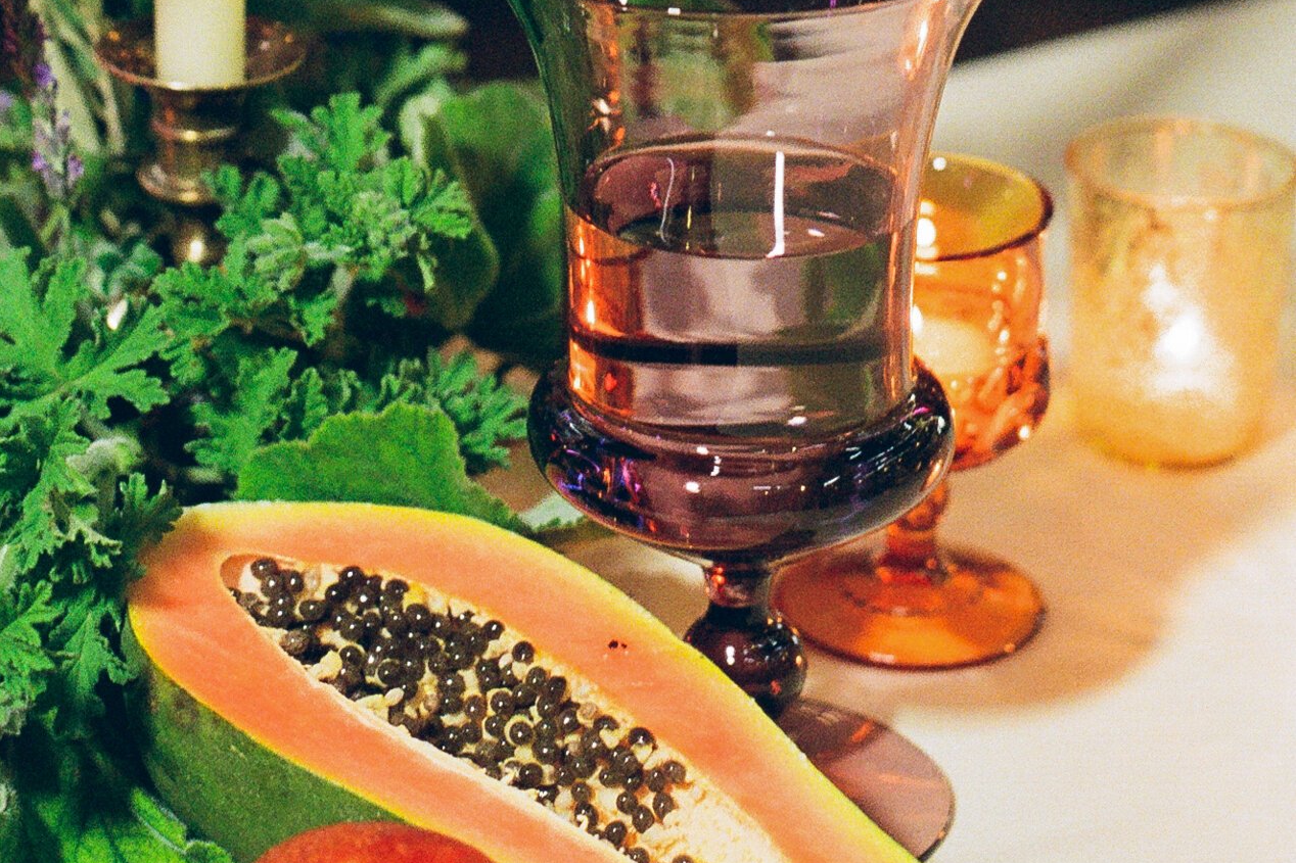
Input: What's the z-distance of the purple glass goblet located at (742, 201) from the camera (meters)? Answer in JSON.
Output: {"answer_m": 0.964}
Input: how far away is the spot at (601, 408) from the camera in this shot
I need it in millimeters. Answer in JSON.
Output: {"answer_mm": 960}
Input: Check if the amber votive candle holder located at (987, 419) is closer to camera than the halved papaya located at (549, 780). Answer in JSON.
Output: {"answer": false}
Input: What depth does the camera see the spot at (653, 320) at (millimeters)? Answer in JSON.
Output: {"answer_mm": 948}
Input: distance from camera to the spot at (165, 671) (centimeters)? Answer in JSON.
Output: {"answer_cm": 92.7}
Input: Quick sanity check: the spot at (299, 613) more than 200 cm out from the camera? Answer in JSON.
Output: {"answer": false}
